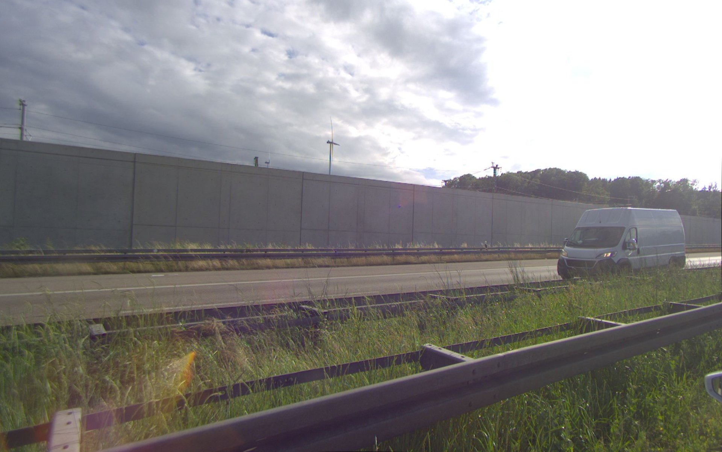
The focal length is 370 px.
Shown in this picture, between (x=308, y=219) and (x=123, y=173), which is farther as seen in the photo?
(x=308, y=219)

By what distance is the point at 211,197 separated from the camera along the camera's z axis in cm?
2276

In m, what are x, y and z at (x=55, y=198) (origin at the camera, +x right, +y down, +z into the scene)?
(-15.69, -1.49, 18.82)

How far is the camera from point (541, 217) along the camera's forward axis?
135 ft

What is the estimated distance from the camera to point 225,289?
1003cm

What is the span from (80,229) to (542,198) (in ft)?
135

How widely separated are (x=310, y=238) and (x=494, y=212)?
1994cm

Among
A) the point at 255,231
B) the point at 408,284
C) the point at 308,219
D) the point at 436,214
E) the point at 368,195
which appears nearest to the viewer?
the point at 408,284

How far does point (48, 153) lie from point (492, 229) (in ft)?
111

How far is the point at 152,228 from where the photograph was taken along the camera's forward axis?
21.1 meters

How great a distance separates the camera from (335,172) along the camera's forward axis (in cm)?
2733

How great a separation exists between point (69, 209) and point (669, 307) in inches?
945

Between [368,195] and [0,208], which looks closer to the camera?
[0,208]

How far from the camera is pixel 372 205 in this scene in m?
29.1

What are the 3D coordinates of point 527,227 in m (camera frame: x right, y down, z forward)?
(17.60, -0.11, 39.73)

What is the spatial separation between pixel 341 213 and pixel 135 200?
13.1 m

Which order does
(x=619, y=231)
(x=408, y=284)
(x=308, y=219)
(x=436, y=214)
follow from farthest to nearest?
(x=436, y=214)
(x=308, y=219)
(x=619, y=231)
(x=408, y=284)

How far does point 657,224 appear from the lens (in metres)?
14.3

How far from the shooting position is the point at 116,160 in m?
20.2

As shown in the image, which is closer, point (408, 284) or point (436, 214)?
point (408, 284)

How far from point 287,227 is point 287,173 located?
3.56 meters

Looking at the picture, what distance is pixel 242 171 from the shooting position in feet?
78.1

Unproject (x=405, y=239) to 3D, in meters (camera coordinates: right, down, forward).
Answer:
(3.52, 0.86, 30.89)
